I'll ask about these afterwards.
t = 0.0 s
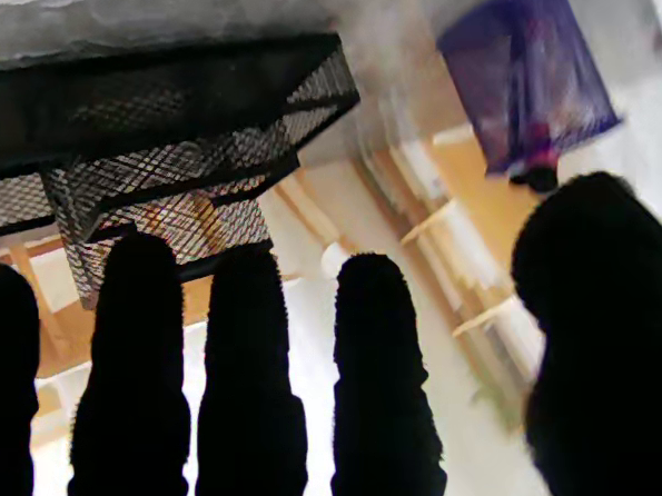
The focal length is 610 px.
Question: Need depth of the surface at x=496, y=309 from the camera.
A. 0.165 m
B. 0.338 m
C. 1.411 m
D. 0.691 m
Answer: D

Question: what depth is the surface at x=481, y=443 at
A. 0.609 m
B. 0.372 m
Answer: A

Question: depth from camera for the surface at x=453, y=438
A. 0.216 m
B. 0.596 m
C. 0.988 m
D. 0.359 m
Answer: B

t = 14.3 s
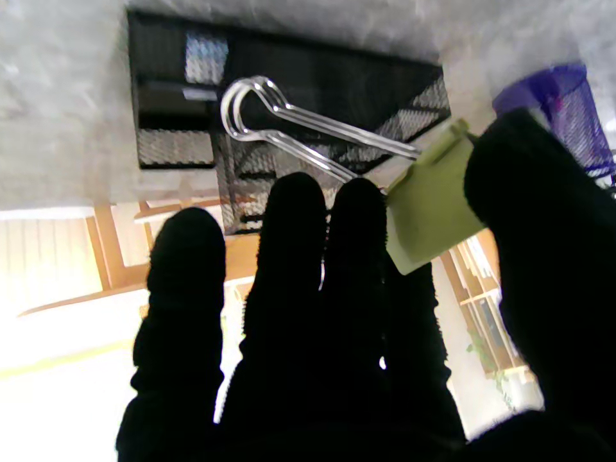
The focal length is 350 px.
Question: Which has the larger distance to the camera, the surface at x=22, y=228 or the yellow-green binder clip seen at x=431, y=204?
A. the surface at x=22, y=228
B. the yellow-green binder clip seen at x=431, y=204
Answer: A

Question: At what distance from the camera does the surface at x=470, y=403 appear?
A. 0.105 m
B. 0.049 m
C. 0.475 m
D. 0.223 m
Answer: C

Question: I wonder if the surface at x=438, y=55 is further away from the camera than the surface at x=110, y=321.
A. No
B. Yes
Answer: A

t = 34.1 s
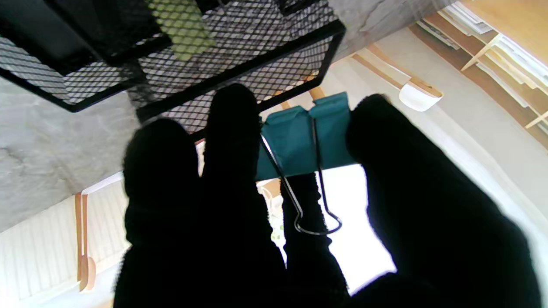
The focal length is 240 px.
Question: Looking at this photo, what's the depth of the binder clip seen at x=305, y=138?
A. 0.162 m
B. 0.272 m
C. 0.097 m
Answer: C

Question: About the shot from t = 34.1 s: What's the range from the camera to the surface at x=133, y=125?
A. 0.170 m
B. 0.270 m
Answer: B

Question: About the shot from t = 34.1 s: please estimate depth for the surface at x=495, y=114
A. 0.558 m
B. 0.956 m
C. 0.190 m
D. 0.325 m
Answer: D

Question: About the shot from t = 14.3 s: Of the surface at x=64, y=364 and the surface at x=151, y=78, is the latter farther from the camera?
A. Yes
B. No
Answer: B

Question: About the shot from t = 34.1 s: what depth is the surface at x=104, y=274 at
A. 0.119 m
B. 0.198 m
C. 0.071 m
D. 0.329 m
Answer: D

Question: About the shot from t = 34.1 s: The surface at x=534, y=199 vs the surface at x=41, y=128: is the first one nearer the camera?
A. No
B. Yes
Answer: A

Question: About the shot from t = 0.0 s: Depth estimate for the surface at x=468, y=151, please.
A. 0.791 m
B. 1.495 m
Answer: A

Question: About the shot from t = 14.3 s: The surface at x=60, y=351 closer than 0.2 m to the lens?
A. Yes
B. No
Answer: B

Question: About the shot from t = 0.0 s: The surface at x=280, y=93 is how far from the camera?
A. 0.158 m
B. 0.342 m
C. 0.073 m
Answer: B

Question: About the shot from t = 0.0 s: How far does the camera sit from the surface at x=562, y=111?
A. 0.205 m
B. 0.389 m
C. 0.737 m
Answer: B

